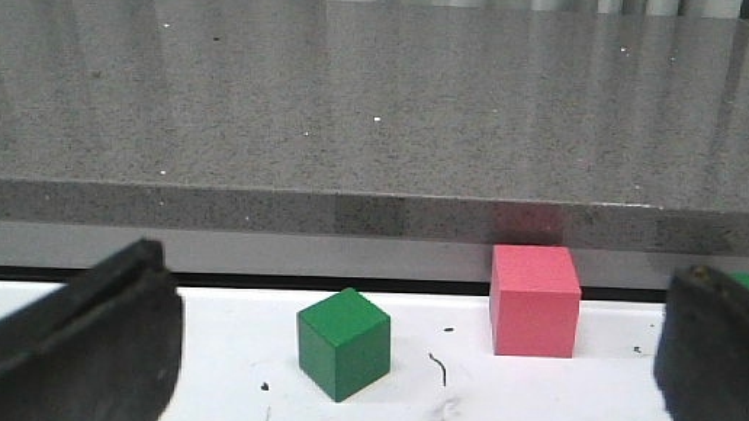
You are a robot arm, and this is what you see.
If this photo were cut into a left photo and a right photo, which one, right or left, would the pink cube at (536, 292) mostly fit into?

right

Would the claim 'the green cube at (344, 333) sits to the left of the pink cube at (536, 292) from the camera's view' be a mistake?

no

